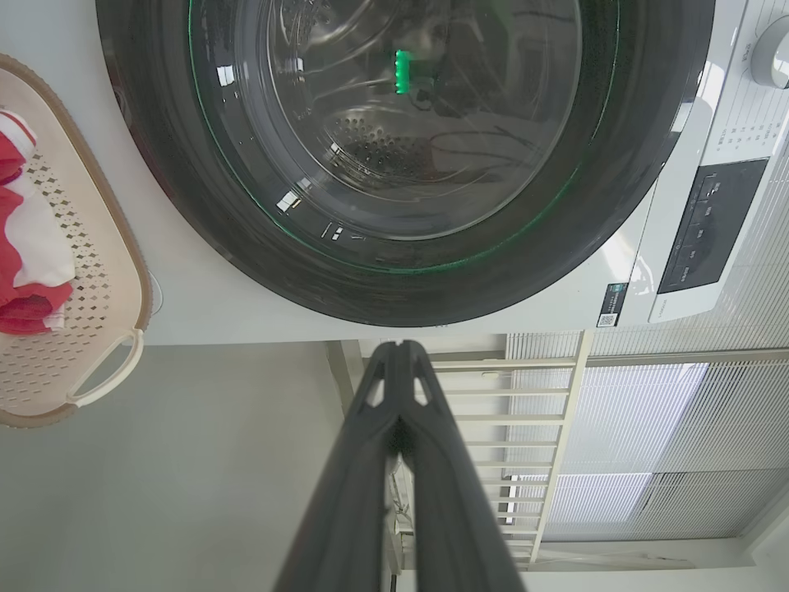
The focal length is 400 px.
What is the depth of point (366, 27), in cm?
37.3
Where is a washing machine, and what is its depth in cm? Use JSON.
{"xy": [468, 167], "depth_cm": 41.5}
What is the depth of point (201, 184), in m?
0.369
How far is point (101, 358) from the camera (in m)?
0.403
